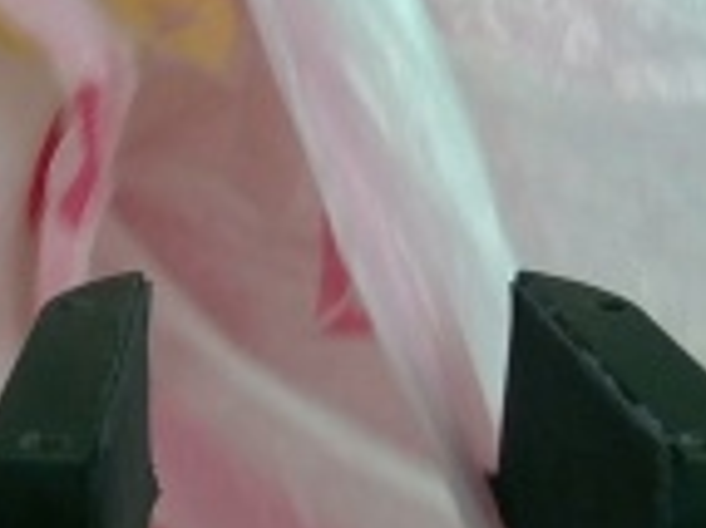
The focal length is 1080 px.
what depth is point <81, 495> at
1) 7 mm
2) 16 mm
3) 33 mm
4) 69 mm

4)

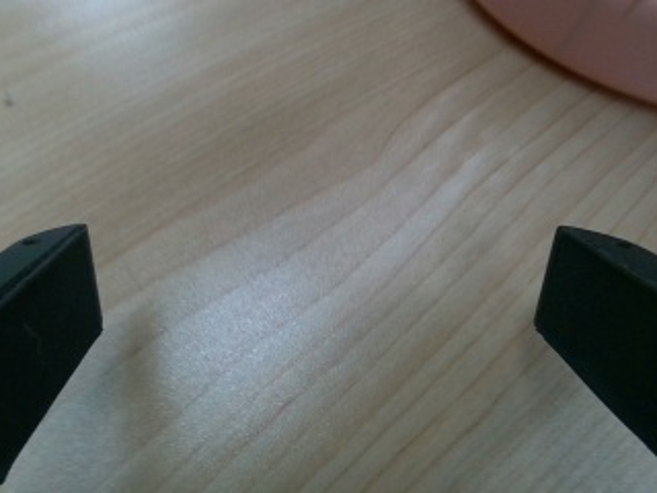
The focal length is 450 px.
what depth is point <364, 157> at
1) 64 mm
2) 137 mm
3) 30 mm
4) 14 mm

2)

